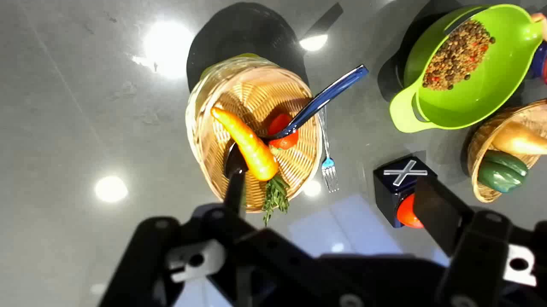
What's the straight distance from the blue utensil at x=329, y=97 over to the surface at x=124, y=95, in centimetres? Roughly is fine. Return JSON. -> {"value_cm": 30}
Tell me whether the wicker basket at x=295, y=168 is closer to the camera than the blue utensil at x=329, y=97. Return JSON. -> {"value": false}
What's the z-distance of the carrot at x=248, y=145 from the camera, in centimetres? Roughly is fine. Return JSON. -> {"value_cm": 46}
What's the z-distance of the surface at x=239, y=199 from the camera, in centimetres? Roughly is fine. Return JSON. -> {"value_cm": 13}
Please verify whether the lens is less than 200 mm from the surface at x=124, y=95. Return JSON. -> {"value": false}
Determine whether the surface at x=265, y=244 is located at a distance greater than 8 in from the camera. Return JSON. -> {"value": false}
